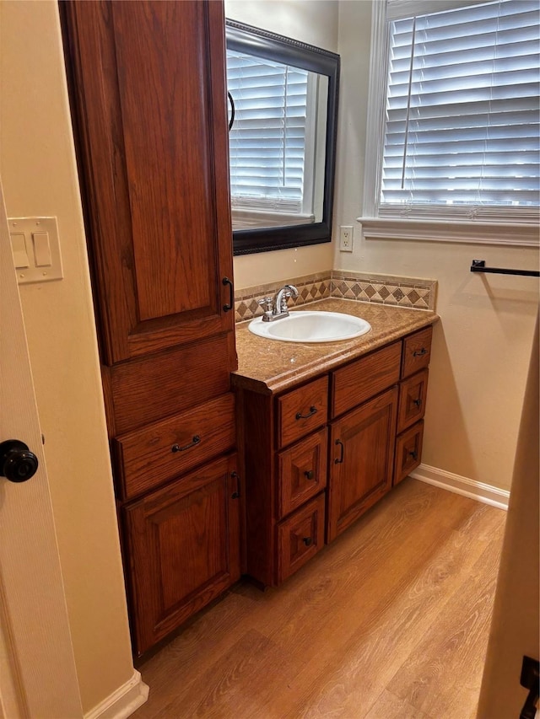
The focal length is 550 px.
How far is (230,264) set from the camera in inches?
60.0

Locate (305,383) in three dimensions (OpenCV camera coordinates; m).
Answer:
(0.11, 0.07, 1.70)

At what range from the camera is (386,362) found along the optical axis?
2092mm

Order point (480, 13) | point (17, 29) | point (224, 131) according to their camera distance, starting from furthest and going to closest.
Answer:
point (480, 13)
point (224, 131)
point (17, 29)

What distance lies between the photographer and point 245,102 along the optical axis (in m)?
1.98

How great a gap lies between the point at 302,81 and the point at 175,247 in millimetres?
1255

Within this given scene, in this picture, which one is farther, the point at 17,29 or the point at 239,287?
the point at 239,287

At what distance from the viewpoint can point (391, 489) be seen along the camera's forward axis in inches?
96.9

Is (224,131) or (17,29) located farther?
(224,131)

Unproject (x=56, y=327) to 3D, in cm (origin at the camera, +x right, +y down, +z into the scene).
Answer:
(-44, -7, 112)

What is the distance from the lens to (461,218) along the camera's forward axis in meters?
2.22

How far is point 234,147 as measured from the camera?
1984 mm

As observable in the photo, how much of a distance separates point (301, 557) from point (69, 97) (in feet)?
5.07

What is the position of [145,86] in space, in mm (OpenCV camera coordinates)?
(-276, -606, 1211)

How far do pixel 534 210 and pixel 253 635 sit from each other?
1802mm

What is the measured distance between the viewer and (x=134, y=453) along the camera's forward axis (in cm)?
138

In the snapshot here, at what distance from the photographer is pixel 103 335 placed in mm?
1249

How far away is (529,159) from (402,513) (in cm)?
150

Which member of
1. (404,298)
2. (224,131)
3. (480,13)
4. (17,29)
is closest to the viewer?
(17,29)

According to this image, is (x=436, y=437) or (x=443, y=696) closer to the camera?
(x=443, y=696)

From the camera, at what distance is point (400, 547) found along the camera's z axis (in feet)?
7.04

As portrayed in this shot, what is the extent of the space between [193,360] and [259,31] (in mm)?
1282

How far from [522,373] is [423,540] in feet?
2.59
